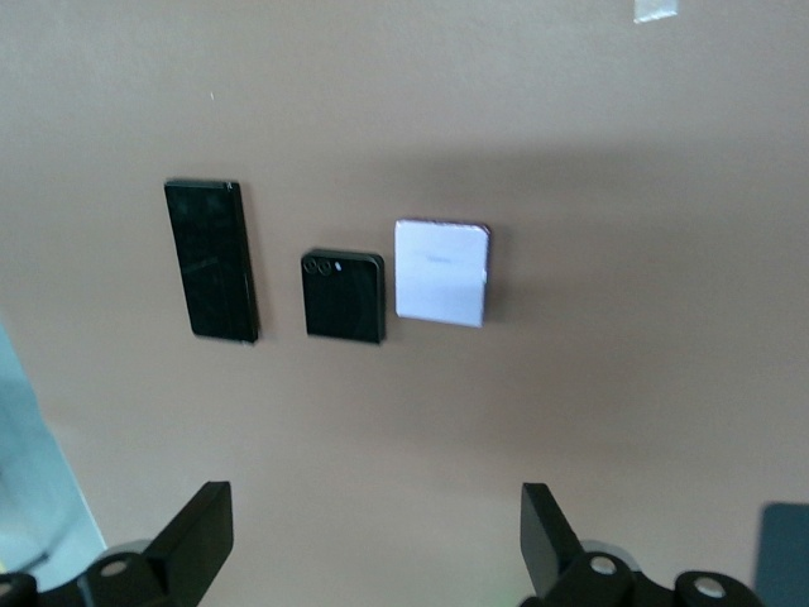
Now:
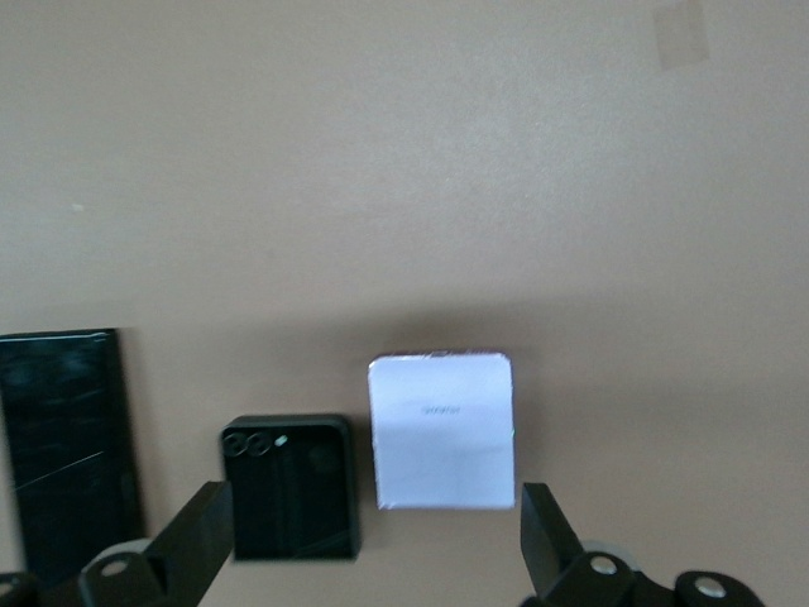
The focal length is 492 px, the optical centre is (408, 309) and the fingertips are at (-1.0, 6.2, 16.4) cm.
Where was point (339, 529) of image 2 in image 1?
[372, 325]
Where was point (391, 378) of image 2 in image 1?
[409, 235]
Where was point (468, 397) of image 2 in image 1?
[457, 254]
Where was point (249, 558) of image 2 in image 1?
[318, 334]
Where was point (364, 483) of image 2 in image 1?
[389, 298]
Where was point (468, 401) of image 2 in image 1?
[457, 256]
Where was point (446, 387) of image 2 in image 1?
[444, 246]
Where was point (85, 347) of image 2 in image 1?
[221, 193]
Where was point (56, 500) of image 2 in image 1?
[205, 284]
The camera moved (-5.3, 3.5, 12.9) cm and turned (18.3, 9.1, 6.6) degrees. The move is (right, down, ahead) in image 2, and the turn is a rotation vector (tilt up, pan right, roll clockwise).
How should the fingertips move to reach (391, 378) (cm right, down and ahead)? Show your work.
In image 1: (409, 235)
Lens distortion: small
Corrected for the turn = (409, 235) rotated by (-18.3, -9.1, -6.6) degrees = (330, 399)
Disparity in x = 330 - 391 = -61 px
Pixels from centre = 330 - 408 = -78 px
Depth = (focal length * move right - pixels from centre * move ahead) / disparity = (492 * (-5.3) - (-78) * 12.9) / (-61) = (-2607.6 - (-1006.2)) / (-61) = -1601.4 / (-61) = 26.3 cm
Right of the camera = (x - centre x) * depth / focal length = (391 - 408) * 26.3 / 492 = -0.9 cm
Down from the camera = (y - centre y) * depth / focal length = (378 - 309) * 26.3 / 492 = 3.7 cm
Offset = (right, down, depth) - fingertips = (-0.9, 3.7, 26.3) - (-1.0, 6.2, 16.4) = (0.1, -2.5, 9.9) cm
Between the fingers? no
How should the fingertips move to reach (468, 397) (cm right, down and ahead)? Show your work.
In image 1: (457, 254)
Lens distortion: small
Corrected for the turn = (457, 254) rotated by (-18.3, -9.1, -6.6) degrees = (381, 412)
Disparity in x = 381 - 468 = -87 px
Pixels from centre = 381 - 408 = -27 px
Depth = (focal length * move right - pixels from centre * move ahead) / disparity = (492 * (-5.3) - (-27) * 12.9) / (-87) = (-2607.6 - (-348.3)) / (-87) = -2259.3 / (-87) = 26.0 cm
Right of the camera = (x - centre x) * depth / focal length = (468 - 408) * 26.0 / 492 = 3.2 cm
Down from the camera = (y - centre y) * depth / focal length = (397 - 309) * 26.0 / 492 = 4.7 cm
Offset = (right, down, depth) - fingertips = (3.2, 4.7, 26.0) - (-1.0, 6.2, 16.4) = (4.2, -1.5, 9.6) cm
Between the fingers? no
